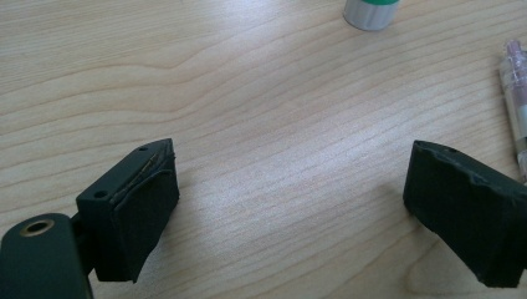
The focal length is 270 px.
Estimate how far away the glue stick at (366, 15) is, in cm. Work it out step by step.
Actual span ≈ 2.4 cm
Endpoints: (343, 15), (393, 15)
Apparent span = 393 − 343 = 50 px
Distance from the camera = focal length × actual span ÷ apparent span = 270 × 2.4 ÷ 50 = 13.0 cm
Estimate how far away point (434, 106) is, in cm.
11.7
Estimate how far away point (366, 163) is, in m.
0.106
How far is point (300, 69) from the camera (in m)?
0.127
